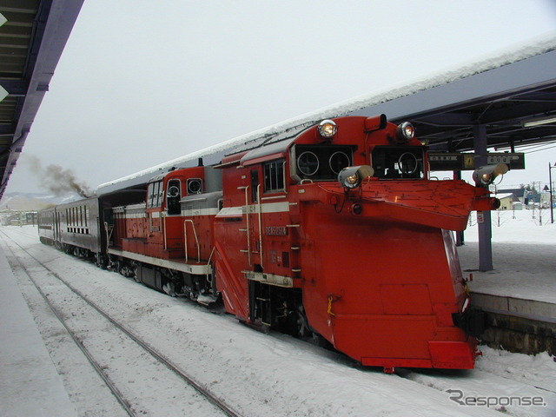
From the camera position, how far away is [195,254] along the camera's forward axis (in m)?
11.3

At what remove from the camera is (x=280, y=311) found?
25.0 ft

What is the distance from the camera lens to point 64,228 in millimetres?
27500

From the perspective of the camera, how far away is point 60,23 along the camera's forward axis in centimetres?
642

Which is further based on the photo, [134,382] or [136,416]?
[134,382]

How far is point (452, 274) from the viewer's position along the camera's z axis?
19.1 ft

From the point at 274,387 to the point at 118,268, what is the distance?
13694 mm

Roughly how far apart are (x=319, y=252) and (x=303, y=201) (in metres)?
0.76

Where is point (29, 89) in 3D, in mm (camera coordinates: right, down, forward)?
(-5220, -2487, 9211)

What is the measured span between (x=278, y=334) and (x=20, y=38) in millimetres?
6971

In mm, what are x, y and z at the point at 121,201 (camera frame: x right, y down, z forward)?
(-6628, -312, 18562)

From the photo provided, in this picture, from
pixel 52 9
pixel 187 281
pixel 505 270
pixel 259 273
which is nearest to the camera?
pixel 52 9

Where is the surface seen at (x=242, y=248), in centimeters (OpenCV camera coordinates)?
(-64, 74, 804)

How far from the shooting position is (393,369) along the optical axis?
5695 mm

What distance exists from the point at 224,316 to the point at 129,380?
12.2 ft

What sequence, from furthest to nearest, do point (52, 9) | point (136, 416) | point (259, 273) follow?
point (259, 273), point (52, 9), point (136, 416)

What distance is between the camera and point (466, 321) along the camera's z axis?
220 inches

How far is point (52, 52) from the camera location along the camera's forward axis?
753cm

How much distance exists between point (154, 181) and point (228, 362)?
7063 millimetres

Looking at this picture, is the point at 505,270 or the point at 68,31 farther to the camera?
the point at 505,270

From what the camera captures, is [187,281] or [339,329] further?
[187,281]

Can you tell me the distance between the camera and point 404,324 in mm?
5559

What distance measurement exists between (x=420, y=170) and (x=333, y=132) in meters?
1.66
